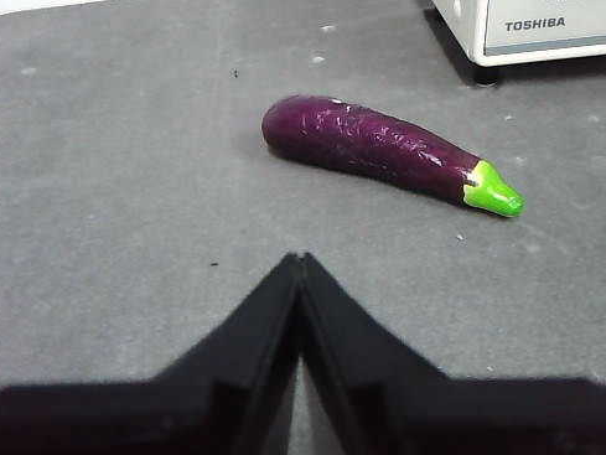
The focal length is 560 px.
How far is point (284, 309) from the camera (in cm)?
10.0
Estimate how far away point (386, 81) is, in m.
0.466
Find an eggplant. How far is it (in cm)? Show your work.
Location: (331, 133)
Endpoints: (264, 115), (502, 179)
Apparent size = sqrt((502 - 264)^2 + (179 - 115)^2) = 246 px
Physical size: about 15.8 cm
Distance from the camera = focal length * physical size / apparent size = 560 * 15.8 / 246 = 36.0 cm
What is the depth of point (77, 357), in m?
0.265
